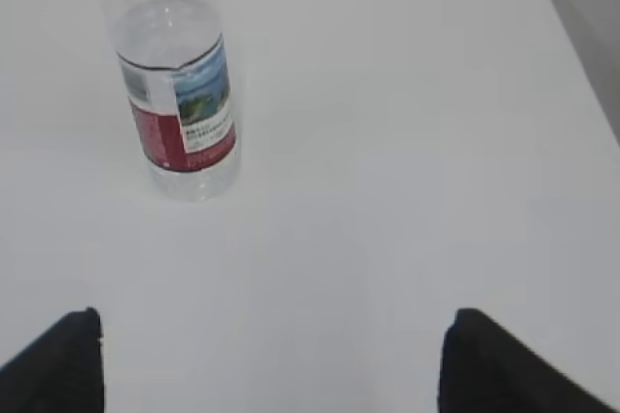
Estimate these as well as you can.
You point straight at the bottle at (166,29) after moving 5 cm left and 1 cm up.
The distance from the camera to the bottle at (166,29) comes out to 33 cm.
